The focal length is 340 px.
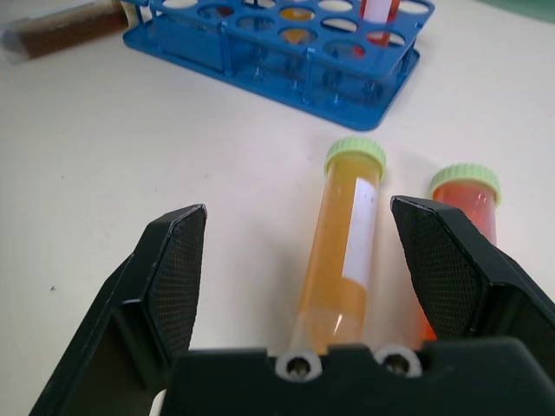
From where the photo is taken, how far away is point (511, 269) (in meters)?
0.063

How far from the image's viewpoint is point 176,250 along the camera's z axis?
3.02 inches

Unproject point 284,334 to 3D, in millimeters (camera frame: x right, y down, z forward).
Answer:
(5, 57, 156)

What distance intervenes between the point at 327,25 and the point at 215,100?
102 mm

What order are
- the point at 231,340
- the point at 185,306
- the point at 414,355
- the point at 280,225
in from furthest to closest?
1. the point at 280,225
2. the point at 231,340
3. the point at 185,306
4. the point at 414,355

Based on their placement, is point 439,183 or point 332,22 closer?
point 439,183

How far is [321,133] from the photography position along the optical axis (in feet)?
0.801

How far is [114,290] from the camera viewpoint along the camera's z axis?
0.062 m

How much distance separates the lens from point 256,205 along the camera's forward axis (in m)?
0.201

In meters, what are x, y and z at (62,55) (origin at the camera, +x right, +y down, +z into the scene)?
(-0.186, -0.136, 0.296)

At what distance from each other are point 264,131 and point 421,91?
0.139m

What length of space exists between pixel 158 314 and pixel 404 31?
26.2 centimetres

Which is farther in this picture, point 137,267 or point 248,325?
point 248,325

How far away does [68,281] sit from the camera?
0.167 meters

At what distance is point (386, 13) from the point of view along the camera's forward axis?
0.810 feet

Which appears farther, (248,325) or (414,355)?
(248,325)

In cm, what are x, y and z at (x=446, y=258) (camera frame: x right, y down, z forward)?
(3.7, 1.1, 7.4)

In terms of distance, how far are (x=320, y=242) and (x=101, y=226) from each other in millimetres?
119

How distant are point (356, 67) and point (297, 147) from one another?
6.3 centimetres

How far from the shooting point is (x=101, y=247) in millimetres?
180

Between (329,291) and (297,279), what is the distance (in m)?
0.027

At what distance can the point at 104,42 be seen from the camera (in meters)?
0.312

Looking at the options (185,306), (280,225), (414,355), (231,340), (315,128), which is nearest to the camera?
(414,355)
